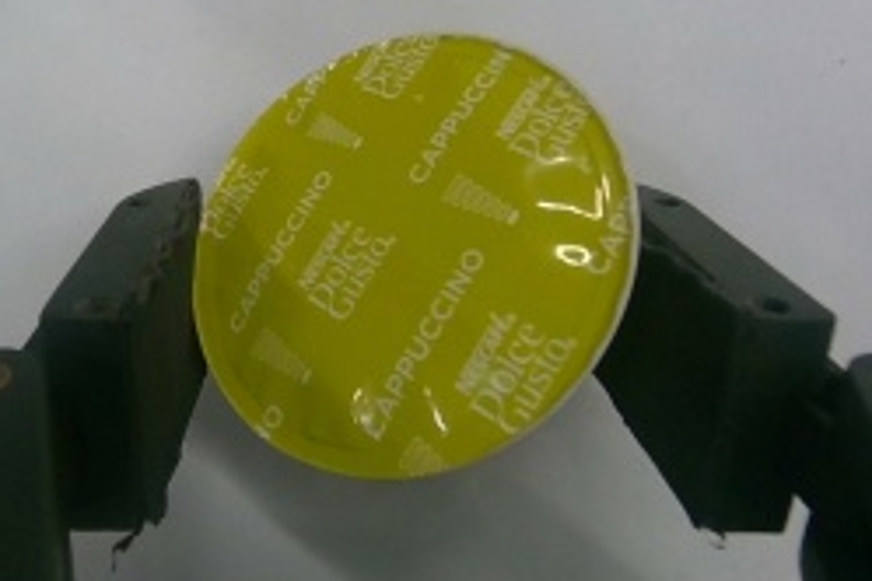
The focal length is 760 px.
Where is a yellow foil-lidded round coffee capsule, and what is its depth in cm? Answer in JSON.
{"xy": [418, 246], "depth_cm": 7.5}
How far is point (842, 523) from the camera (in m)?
0.06
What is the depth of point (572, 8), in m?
0.14
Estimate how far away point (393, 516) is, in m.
0.11
